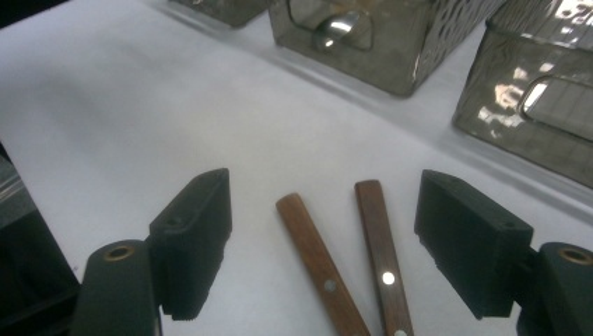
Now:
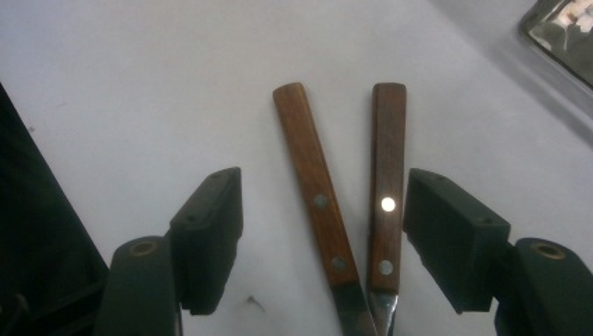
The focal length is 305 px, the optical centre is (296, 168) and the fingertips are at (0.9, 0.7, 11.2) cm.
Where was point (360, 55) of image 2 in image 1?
[338, 164]
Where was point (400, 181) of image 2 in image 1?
[393, 257]
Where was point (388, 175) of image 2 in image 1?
[382, 254]
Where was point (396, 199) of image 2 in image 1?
[394, 273]
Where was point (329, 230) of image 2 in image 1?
[342, 311]
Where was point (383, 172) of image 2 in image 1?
[378, 252]
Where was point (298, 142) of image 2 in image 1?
[302, 238]
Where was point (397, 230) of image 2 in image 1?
[402, 299]
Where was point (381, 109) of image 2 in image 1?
[364, 202]
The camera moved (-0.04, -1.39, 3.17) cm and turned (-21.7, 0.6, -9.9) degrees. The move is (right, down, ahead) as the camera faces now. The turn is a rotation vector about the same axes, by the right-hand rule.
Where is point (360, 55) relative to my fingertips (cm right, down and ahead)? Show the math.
In image 1: (338, 164)
Lens distortion: small, but the point shifts too little to triangulate reliably
Estimated depth ~ 16.6 cm
Right of the camera = (x - centre x) * depth / focal length = (360 - 296) * 16.6 / 305 = 3.5 cm
Down from the camera = (y - centre y) * depth / focal length = (55 - 168) * 16.6 / 305 = -6.2 cm
From the fingertips = (right, down, depth) - fingertips = (3.5, -6.2, 16.6) - (0.9, 0.7, 11.2) = (2.6, -6.9, 5.4) cm
Between the fingers? no
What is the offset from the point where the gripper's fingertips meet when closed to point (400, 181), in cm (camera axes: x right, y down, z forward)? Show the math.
In image 1: (393, 257)
Lens distortion: small
Without the rotation = (393, 257) rotated by (21.7, -0.6, 9.9) degrees = (379, 154)
Parallax in y = 154 - 181 = -27 px
Pixels from centre = 154 - 168 = -14 px
Depth = (focal length * move down - pixels from centre * move ahead) / parallax = (305 * (-1.39) - (-14) * 3.17) / (-27) = (-423.95 - (-44.38)) / (-27) = -379.57 / (-27) = 14.1 cm
Right of the camera = (x - centre x) * depth / focal length = (400 - 296) * 14.1 / 305 = 4.8 cm
Down from the camera = (y - centre y) * depth / focal length = (181 - 168) * 14.1 / 305 = 0.6 cm
From the fingertips = (right, down, depth) - fingertips = (4.8, 0.6, 14.1) - (0.9, 0.7, 11.2) = (3.9, -0.1, 2.9) cm
Between the fingers? no
